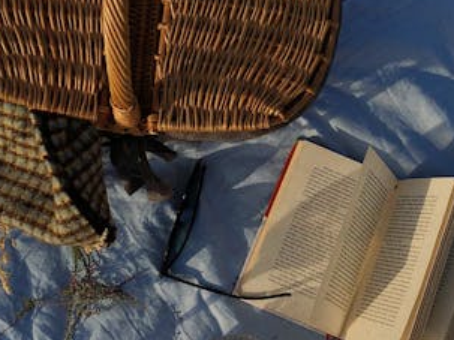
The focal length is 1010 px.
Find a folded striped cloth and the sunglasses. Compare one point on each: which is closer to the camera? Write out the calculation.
Folded striped cloth: pixel (18, 162), depth ≈ 98.7 cm
Sunglasses: pixel (185, 234), depth ≈ 123.8 cm
Depths: 98.7 < 123.8
Answer: folded striped cloth
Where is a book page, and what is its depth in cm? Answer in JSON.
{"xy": [301, 231], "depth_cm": 118.1}
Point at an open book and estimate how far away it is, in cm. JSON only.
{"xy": [372, 255], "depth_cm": 119.5}
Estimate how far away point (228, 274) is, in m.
1.238
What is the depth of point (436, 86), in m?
1.270
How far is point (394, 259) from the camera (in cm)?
116.1
